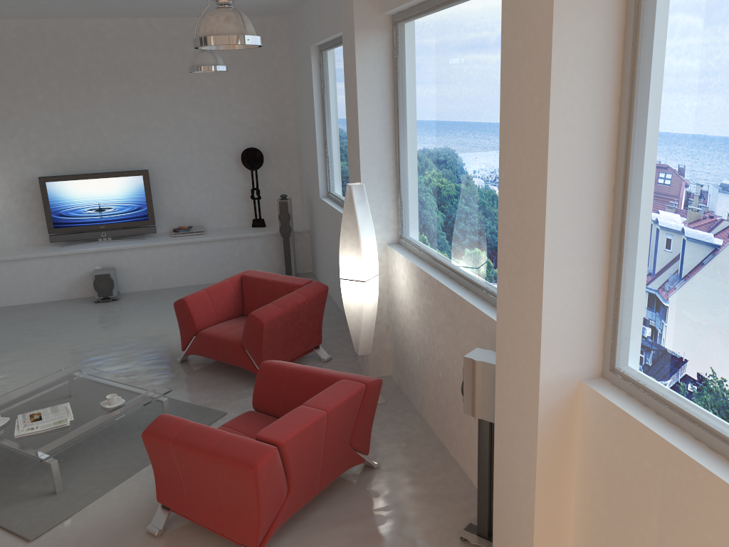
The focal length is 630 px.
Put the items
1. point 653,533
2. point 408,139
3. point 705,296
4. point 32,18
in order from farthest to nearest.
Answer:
point 32,18
point 408,139
point 653,533
point 705,296

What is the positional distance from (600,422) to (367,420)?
169cm

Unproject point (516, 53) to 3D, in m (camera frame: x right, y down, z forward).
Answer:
(0.61, -0.89, 2.55)

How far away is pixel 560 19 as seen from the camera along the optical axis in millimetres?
2284

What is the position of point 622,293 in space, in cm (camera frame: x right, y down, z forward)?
(105, 8, 258)

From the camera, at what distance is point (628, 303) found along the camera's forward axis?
2.55 meters

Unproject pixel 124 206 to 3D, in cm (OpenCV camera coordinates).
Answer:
(-325, -90, 853)

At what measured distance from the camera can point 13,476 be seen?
4.32m

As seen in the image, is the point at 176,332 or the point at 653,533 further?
the point at 176,332

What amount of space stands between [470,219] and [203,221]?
5.96m

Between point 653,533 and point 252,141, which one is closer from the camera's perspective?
point 653,533

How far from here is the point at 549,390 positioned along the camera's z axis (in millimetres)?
2691

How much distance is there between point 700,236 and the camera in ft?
7.06

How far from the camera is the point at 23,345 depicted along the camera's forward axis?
6729mm

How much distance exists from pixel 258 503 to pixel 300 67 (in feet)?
20.7

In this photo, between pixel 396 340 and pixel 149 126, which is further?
pixel 149 126

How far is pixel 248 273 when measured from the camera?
6.37m

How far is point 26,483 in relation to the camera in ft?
13.9

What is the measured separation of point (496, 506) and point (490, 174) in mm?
1803

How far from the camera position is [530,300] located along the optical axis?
8.73 feet

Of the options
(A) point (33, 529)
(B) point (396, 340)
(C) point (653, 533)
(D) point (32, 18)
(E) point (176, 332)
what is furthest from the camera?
(D) point (32, 18)

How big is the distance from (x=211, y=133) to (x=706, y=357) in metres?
7.75

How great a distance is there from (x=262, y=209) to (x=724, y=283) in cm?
775
